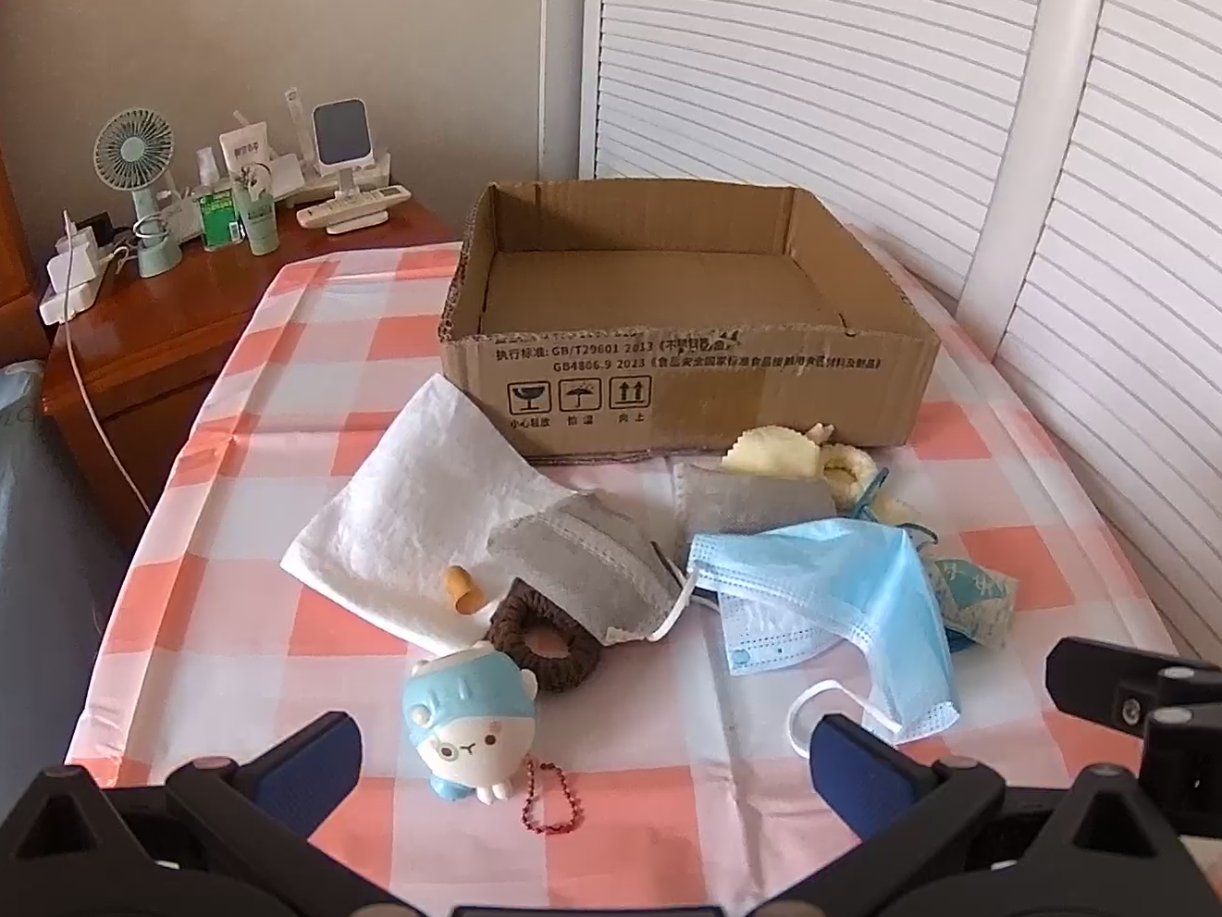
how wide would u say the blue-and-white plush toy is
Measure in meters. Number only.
0.044

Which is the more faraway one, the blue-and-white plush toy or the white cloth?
white cloth

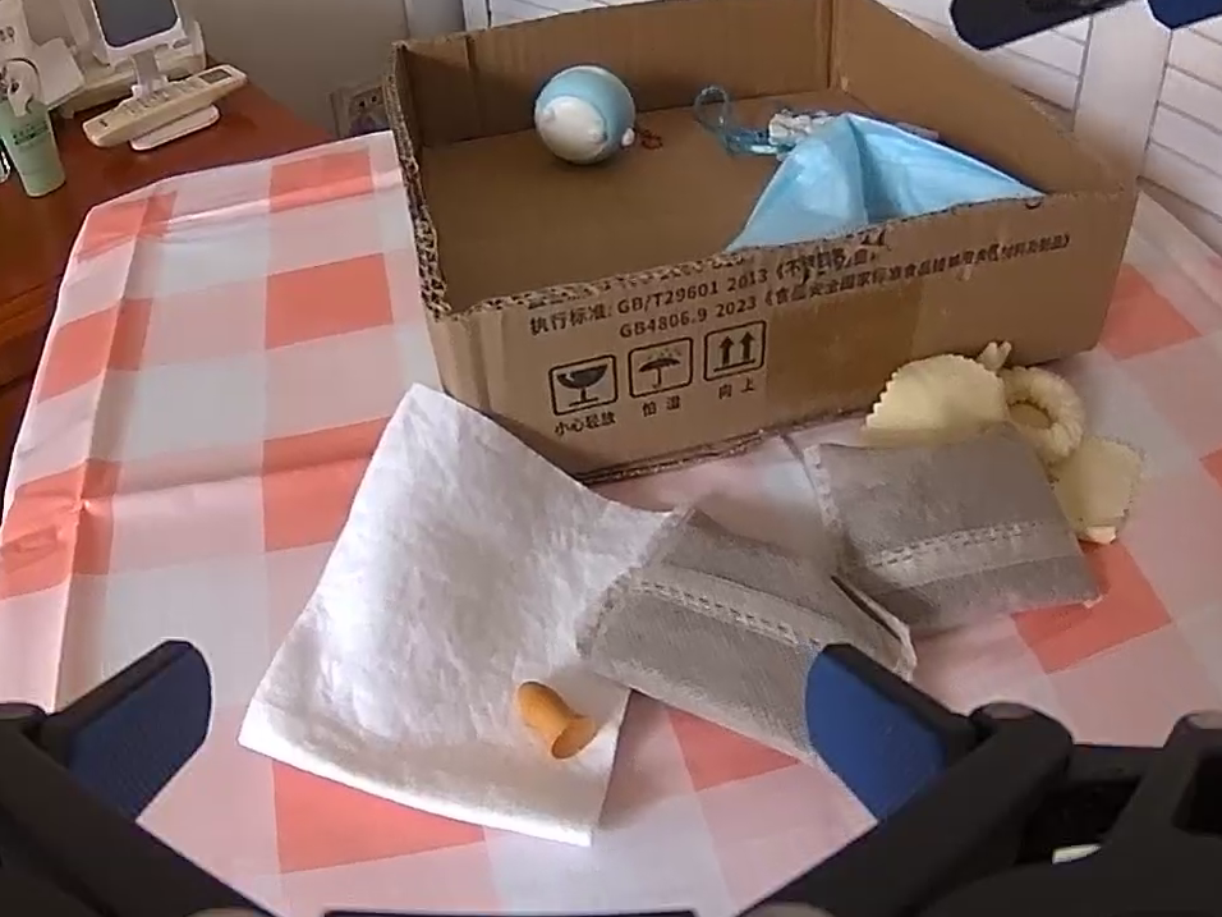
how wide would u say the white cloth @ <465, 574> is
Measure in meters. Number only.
0.089

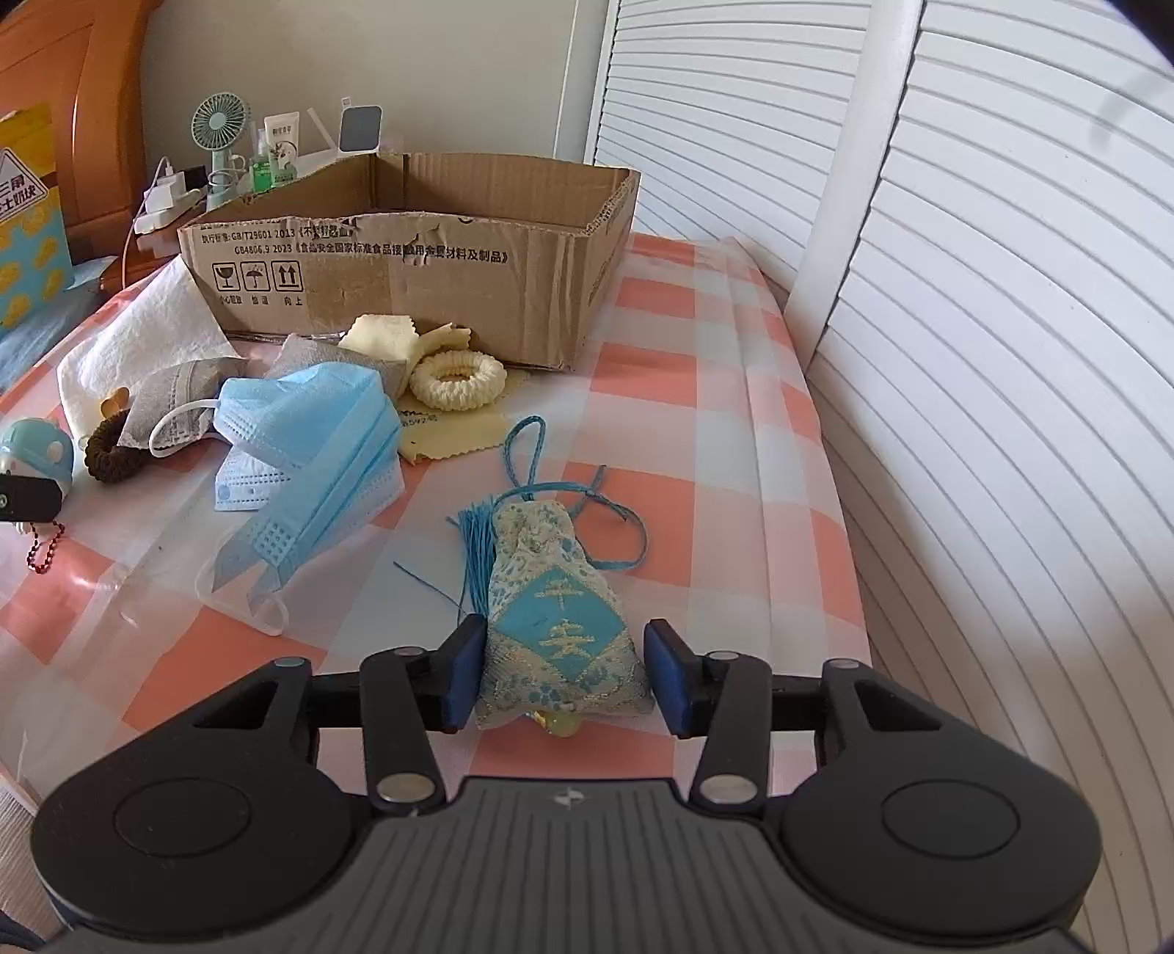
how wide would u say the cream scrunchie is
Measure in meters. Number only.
0.045

